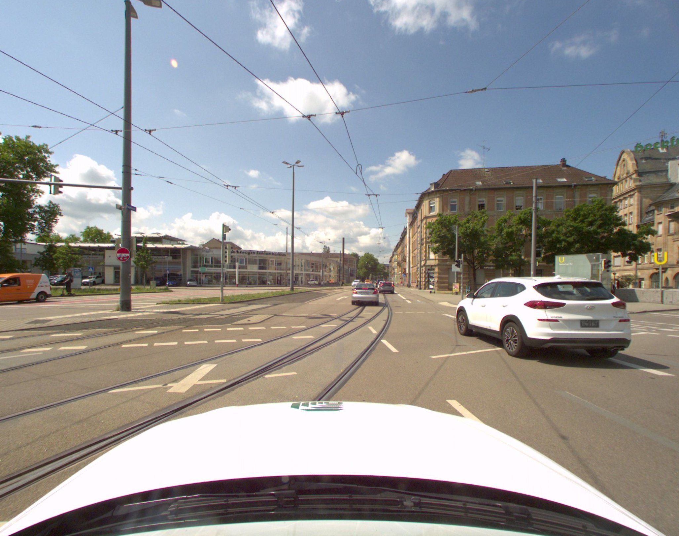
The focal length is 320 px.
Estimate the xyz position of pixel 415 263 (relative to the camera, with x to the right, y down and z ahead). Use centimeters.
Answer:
(1553, -82, 6892)

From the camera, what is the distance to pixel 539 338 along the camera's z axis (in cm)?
604

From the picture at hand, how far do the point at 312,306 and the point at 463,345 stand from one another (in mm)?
10706

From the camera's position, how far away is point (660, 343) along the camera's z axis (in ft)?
26.8

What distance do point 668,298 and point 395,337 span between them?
3370 cm

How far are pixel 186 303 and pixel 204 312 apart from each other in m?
4.40

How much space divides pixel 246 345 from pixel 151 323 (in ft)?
14.6

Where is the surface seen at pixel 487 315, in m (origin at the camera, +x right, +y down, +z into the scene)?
(3.54, 1.15, 8.07)

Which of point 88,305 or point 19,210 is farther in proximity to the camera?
point 19,210

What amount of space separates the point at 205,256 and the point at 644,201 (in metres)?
79.3

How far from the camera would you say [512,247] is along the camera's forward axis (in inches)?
1690

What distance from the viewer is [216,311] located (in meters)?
14.2

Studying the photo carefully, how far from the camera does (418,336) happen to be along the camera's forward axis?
8.66m

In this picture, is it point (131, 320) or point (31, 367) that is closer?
point (31, 367)

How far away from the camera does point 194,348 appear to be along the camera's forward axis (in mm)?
6684

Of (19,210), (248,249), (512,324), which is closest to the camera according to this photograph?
(512,324)

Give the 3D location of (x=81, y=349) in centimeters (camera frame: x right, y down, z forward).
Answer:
(-550, 171, 630)

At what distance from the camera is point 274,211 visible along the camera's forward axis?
19714 millimetres

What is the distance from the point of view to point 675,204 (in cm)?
5233

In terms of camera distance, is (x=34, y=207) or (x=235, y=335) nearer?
(x=235, y=335)

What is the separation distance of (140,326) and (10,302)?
1450 cm

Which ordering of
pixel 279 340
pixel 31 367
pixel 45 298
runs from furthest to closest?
pixel 45 298 → pixel 279 340 → pixel 31 367

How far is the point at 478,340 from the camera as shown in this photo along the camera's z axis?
828cm
